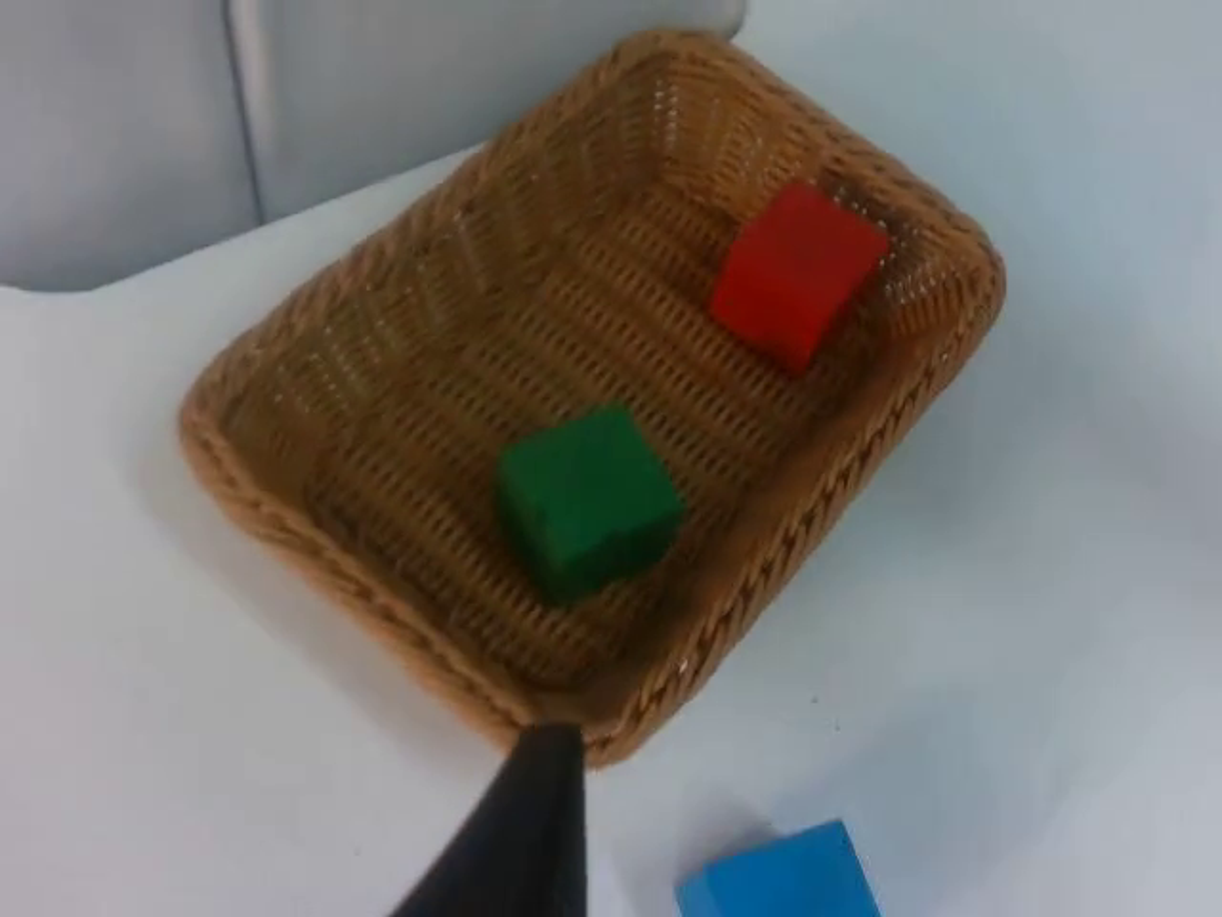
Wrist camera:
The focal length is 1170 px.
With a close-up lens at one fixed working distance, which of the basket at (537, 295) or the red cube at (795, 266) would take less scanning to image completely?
the red cube
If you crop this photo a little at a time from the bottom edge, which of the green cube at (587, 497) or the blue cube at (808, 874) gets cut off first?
the blue cube
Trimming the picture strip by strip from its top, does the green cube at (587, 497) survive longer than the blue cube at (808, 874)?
no
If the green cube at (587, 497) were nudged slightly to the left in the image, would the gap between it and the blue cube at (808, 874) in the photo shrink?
no
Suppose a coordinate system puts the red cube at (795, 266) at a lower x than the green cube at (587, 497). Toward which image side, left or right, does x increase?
left
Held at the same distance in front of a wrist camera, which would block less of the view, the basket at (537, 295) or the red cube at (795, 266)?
the red cube
